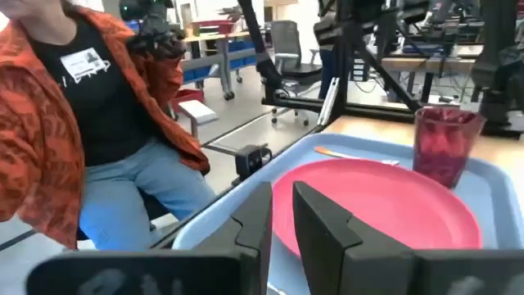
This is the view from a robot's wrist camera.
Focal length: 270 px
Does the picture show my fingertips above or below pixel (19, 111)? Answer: below
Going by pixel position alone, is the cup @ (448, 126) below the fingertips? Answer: no
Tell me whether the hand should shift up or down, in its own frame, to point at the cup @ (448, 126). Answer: down
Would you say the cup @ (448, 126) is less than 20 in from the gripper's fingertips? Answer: yes
